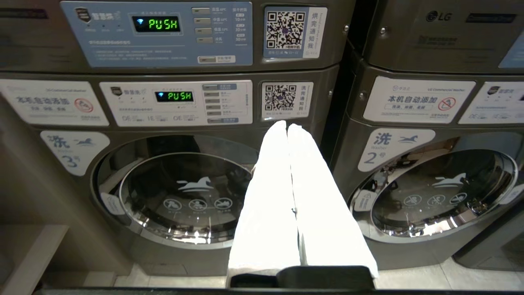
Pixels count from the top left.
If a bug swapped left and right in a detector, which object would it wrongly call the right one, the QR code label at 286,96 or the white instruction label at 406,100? the QR code label
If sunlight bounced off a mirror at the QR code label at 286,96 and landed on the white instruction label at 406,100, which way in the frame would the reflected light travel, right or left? right
